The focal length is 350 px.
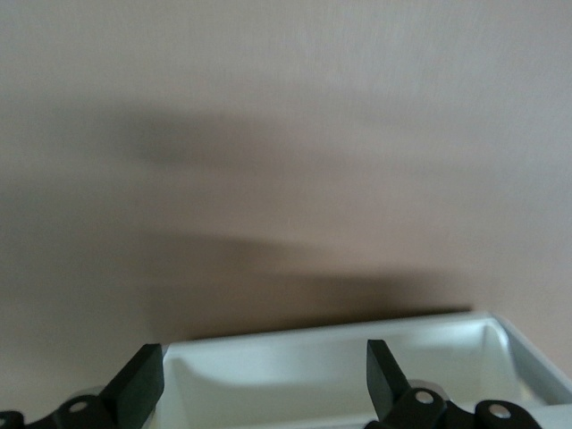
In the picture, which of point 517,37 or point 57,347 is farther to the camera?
point 57,347

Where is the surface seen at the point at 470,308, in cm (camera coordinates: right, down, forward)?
(14.6, 7.3, 27.7)

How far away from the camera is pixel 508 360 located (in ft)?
0.783

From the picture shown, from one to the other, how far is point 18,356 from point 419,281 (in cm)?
32.9

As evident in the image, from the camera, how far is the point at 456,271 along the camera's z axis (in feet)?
0.868

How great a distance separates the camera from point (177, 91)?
0.214m

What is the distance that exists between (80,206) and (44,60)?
0.302 ft

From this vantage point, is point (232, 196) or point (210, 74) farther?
point (232, 196)

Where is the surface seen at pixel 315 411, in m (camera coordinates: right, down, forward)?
(0.021, 0.158, 0.281)

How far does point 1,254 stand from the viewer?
24.9 cm

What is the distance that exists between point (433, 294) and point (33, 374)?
1.103 feet

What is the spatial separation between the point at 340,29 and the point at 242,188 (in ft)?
0.378

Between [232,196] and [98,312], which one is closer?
[232,196]

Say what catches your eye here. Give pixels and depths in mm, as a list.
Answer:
- white drawer (357, 366): 267 mm

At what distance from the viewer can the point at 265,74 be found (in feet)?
0.696

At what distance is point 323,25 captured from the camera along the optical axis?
20.3 centimetres

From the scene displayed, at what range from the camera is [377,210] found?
245mm

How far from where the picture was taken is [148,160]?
0.749 feet
